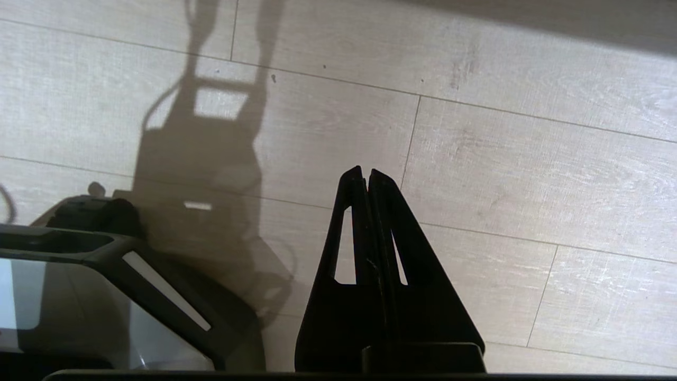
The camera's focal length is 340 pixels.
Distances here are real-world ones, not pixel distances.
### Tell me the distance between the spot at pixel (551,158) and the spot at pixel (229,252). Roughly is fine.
21 inches

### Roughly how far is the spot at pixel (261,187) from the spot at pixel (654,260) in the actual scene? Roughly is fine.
27 inches

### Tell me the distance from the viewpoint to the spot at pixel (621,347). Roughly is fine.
24 inches

